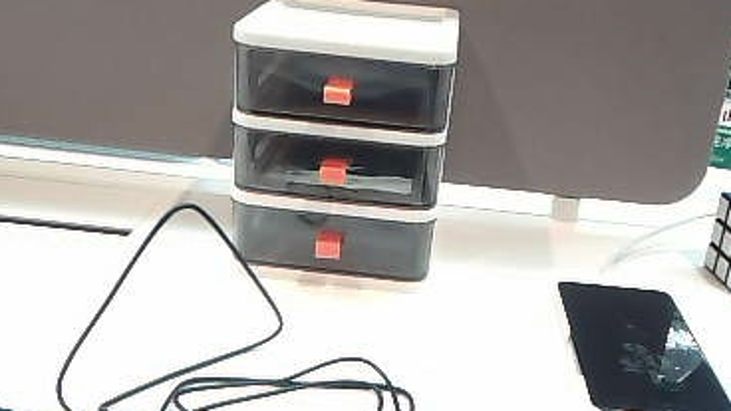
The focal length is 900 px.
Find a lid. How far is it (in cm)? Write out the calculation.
Pixel: (300, 24)
Edges: (244, 17), (457, 38)
Apparent span = √((457 − 244)² + (38 − 17)²) = 214 px
Actual span ≈ 13.2 cm
Distance = focal length × actual span ÷ apparent span = 900 × 13.2 ÷ 214 = 55.5 cm
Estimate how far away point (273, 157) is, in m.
0.552
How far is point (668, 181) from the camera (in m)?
0.699
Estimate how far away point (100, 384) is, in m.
0.450
